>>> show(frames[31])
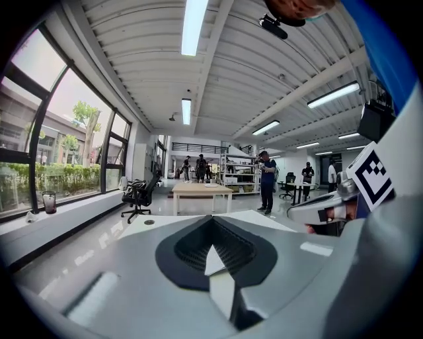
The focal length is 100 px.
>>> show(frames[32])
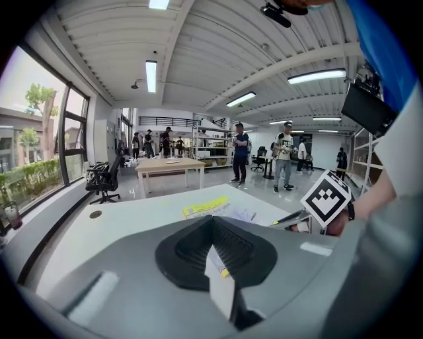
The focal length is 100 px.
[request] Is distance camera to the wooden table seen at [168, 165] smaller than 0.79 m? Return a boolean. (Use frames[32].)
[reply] false
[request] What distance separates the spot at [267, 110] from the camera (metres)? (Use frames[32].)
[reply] Its depth is about 3.72 m.
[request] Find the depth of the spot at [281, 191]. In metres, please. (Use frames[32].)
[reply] About 2.33 m from the camera.
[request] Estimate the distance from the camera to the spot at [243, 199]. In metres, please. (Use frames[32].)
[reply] Around 0.47 m.
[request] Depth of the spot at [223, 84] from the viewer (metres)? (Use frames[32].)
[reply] The spot at [223, 84] sits about 2.41 m away.
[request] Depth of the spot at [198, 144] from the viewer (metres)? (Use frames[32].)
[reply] 3.98 m or so.
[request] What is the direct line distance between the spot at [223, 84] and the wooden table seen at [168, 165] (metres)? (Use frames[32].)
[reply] About 2.82 m.
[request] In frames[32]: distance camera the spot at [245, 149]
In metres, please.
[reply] It's 2.55 m away.
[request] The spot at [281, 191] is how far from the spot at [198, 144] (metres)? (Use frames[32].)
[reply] Around 3.32 m.
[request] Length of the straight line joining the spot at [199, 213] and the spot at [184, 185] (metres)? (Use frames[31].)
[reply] Around 0.93 m, point to point.
